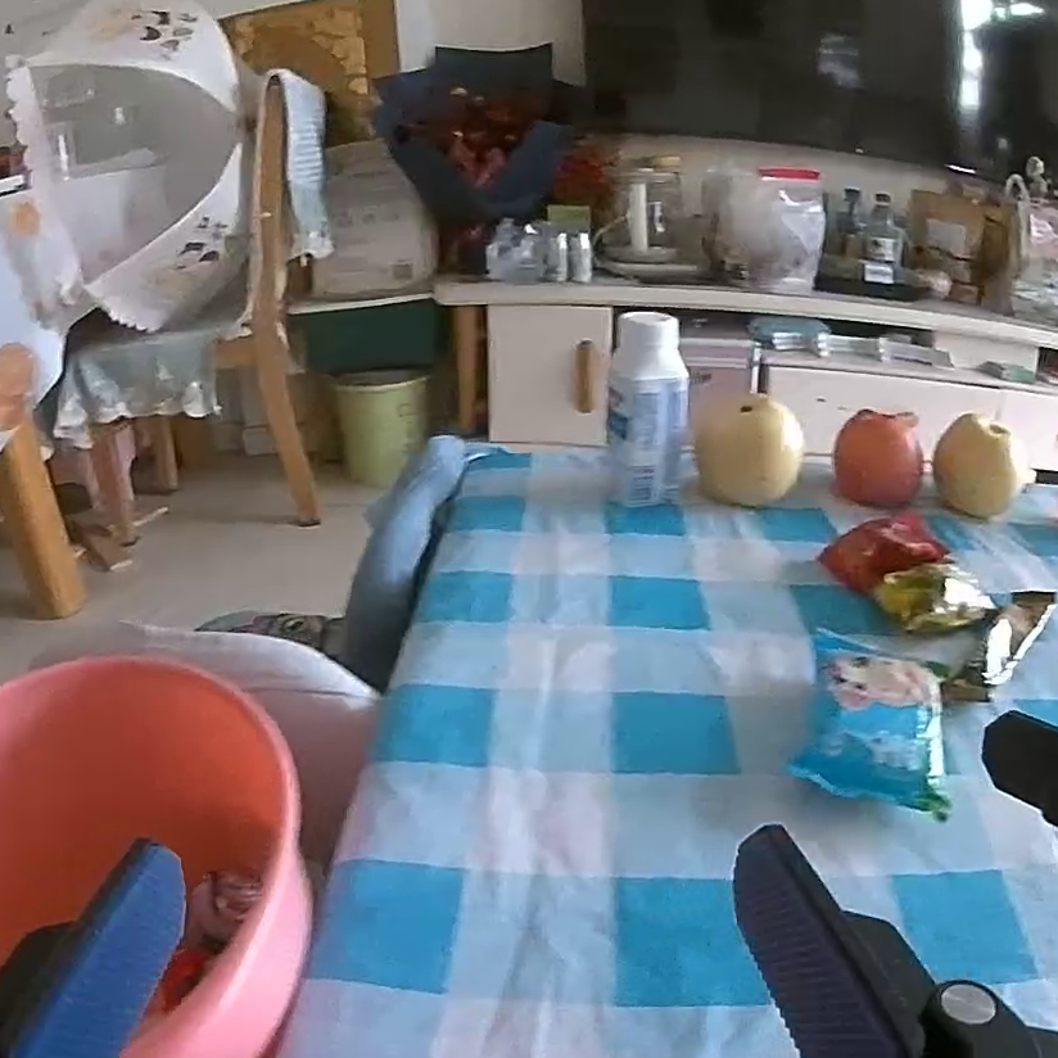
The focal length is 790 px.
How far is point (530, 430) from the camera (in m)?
1.549
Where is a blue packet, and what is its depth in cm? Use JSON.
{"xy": [875, 723], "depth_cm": 30.4}
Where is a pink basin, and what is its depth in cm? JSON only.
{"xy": [44, 806], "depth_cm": 33.3}
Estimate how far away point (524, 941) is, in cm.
26.2
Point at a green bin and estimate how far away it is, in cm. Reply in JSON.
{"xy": [378, 424], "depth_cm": 162.3}
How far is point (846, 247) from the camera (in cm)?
145.2
